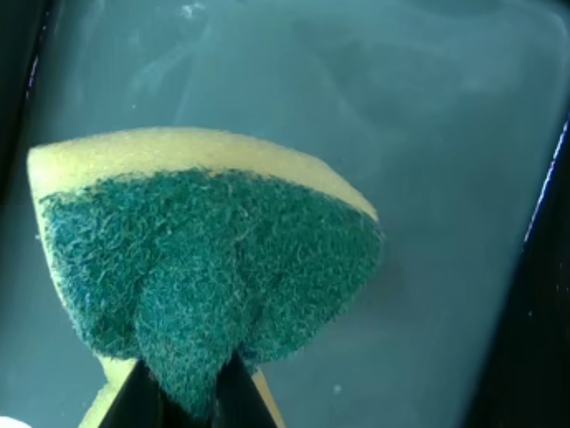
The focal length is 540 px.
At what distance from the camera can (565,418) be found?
0.547 ft

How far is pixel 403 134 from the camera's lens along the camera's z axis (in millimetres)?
184

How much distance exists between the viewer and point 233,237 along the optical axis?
82mm

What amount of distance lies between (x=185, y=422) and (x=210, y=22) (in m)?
0.129

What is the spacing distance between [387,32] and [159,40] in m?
0.074

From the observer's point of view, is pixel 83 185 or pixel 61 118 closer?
pixel 83 185

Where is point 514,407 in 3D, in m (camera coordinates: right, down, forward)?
(0.070, 0.060, 0.184)

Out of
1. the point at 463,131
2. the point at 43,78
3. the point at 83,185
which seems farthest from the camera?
the point at 463,131

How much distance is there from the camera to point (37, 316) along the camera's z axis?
17.2 cm

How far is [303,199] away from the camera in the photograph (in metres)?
0.085

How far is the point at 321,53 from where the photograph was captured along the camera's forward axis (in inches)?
6.93

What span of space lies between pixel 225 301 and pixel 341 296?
0.021 meters

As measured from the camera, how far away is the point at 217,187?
80mm

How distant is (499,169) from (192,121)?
103 millimetres

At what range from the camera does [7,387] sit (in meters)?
0.173

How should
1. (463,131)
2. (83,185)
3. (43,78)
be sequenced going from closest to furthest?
(83,185) → (43,78) → (463,131)

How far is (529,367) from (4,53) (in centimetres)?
18.5

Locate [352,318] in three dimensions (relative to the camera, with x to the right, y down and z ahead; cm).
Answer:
(2.2, 3.5, 18.9)

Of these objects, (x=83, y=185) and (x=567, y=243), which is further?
(x=567, y=243)

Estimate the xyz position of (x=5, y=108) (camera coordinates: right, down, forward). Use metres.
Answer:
(-0.085, -0.032, 0.150)

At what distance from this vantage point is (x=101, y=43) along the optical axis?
0.537 ft

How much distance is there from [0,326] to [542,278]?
0.583ft
